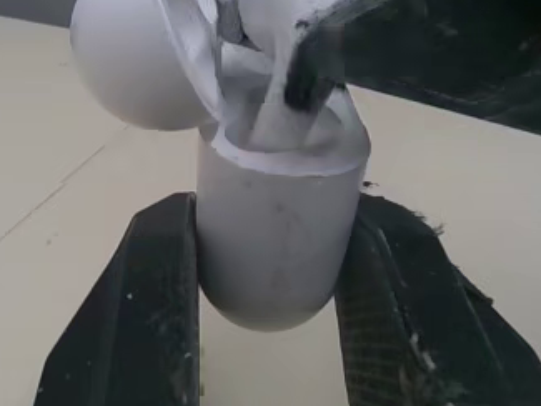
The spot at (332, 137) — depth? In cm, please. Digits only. 7.3
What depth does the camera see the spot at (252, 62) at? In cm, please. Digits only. 7.3
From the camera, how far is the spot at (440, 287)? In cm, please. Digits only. 7.1
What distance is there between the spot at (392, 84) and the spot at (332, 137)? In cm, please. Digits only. 1.0
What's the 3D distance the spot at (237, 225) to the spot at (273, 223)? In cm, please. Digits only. 0.4
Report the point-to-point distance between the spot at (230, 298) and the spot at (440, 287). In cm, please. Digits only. 2.6
